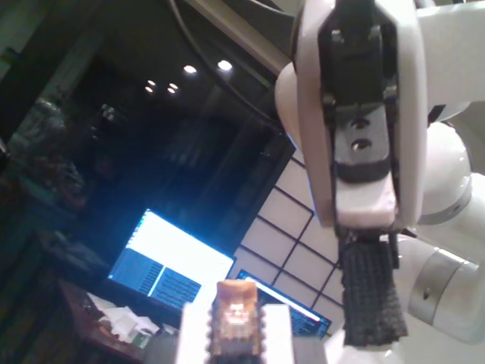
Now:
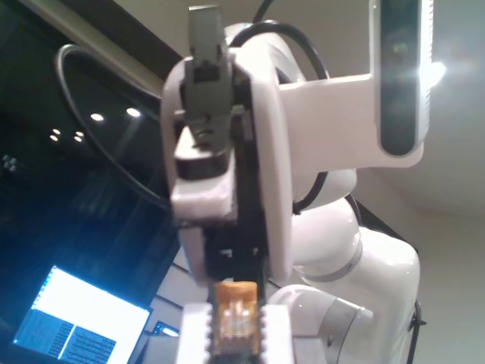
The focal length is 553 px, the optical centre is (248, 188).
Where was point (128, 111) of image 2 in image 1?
[220, 64]
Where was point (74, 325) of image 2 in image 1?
[163, 266]
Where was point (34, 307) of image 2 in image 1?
[128, 246]
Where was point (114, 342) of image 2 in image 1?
[199, 285]
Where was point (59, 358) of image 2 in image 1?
[149, 295]
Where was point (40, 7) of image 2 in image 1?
out of view
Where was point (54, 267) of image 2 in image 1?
[147, 211]
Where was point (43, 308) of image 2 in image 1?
[136, 247]
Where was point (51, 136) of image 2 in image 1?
[146, 87]
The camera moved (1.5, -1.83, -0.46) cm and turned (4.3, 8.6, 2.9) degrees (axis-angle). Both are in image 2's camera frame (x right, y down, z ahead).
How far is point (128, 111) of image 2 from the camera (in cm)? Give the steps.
Match in image 1: (220, 64)
Lens distortion: small
Without the rotation = (220, 64) rotated by (-4.3, -8.6, -2.9) degrees = (131, 109)
Disparity in x = 131 − 128 = 3 px, too small to triangulate
Depth by eye ≈ 298.9 cm
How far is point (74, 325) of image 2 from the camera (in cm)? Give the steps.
Match in image 1: (163, 266)
Lens distortion: small
Without the rotation = (163, 266) rotated by (-4.3, -8.6, -2.9) degrees = (79, 319)
Disparity in y = 319 − 325 = -6 px, too small to triangulate
Depth by eye ≈ 222.9 cm
